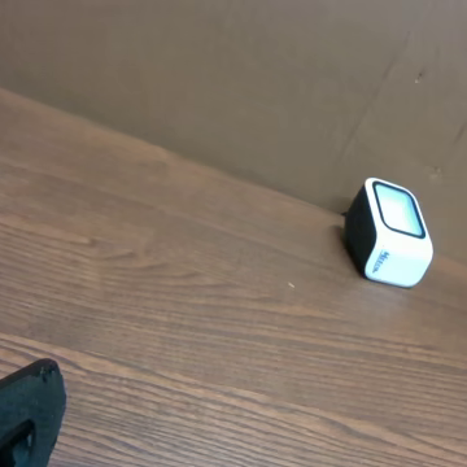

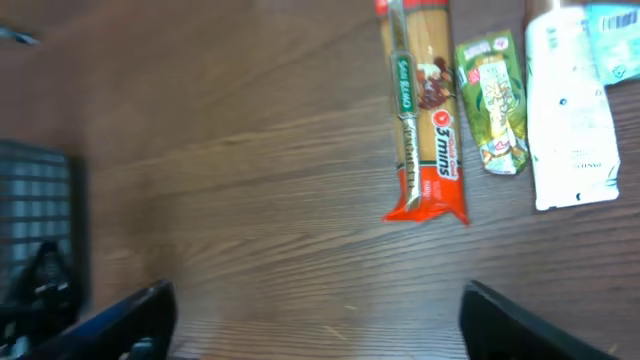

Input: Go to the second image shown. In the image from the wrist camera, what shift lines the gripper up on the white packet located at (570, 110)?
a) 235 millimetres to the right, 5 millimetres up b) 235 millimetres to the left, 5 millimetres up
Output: a
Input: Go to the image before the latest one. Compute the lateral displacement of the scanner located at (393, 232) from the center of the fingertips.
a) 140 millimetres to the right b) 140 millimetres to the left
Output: a
